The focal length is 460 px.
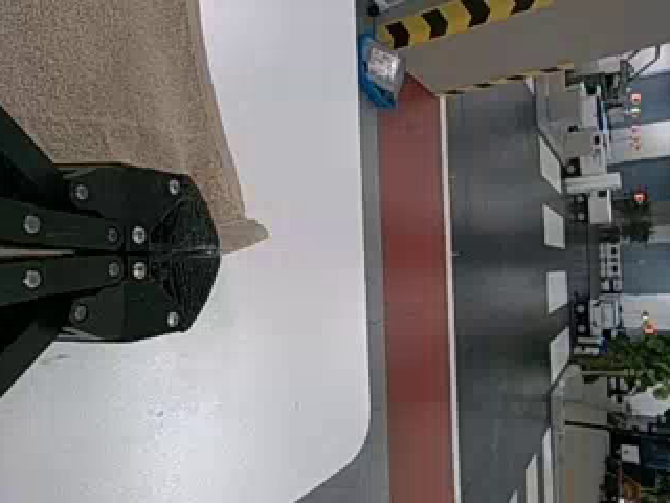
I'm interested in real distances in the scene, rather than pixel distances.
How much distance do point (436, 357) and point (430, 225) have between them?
80.7 centimetres

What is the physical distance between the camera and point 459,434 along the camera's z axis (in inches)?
117.03

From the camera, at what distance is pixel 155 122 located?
10.48 inches

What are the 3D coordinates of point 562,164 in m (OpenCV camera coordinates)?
(4.091, -1.567, 7.849)

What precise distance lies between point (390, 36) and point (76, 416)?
88.30 inches

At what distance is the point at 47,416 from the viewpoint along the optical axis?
219 millimetres

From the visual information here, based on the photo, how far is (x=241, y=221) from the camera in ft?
1.018

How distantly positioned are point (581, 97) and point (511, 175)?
2208 mm

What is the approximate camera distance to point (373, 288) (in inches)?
83.90

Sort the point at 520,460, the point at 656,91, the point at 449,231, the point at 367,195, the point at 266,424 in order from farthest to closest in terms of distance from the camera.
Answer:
the point at 656,91 > the point at 520,460 > the point at 449,231 > the point at 367,195 > the point at 266,424

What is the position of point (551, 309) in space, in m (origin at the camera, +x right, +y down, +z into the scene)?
(3.049, 0.809, 6.155)

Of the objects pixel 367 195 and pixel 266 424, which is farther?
pixel 367 195

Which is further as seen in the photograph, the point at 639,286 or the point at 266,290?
the point at 639,286

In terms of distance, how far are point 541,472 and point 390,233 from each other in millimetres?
4222

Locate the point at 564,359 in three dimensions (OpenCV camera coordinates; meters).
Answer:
(3.618, 1.701, 6.883)

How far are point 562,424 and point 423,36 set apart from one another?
5.583 m

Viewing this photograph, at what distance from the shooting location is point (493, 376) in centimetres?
365.8

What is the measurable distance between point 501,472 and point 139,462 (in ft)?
13.679

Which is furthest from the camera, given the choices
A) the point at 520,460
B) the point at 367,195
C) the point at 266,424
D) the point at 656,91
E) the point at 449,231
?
the point at 656,91

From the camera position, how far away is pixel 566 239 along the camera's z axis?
770.9cm

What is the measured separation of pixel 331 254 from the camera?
0.398 metres

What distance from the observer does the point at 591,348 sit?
794.2 cm

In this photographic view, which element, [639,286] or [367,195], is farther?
[639,286]
